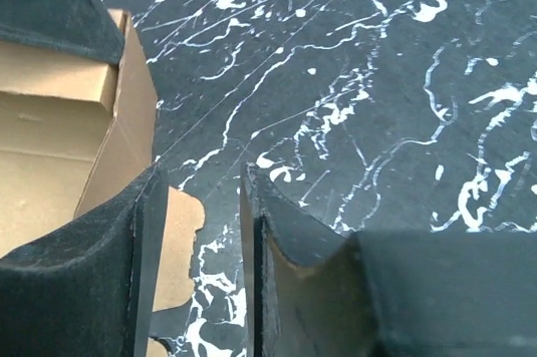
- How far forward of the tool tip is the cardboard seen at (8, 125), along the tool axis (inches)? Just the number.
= 3.8
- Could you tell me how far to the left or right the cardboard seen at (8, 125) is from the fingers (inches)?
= left 5.1
